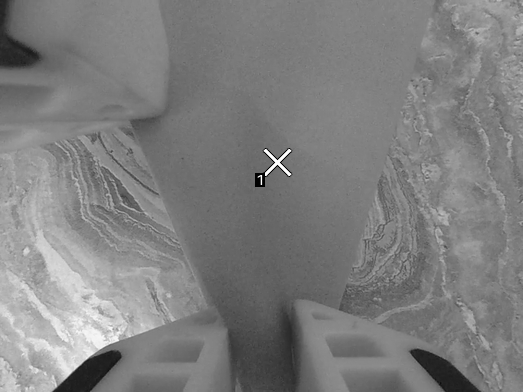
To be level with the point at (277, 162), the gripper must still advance 2.3 cm.
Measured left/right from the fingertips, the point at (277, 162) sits 0.4 cm right.
